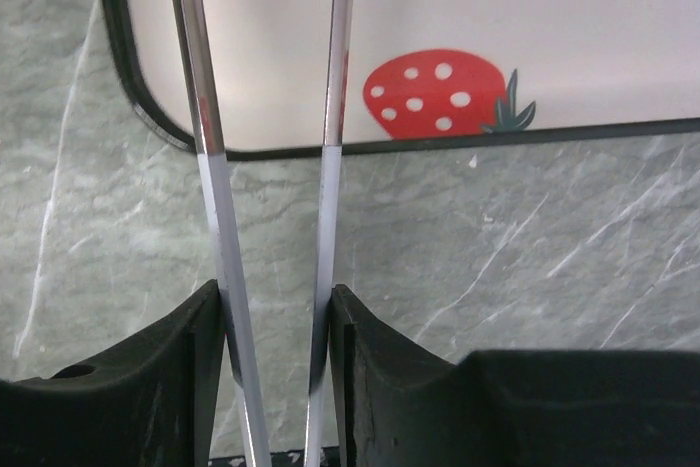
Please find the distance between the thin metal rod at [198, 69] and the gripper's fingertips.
7.5 cm
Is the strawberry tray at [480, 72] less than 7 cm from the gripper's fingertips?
no
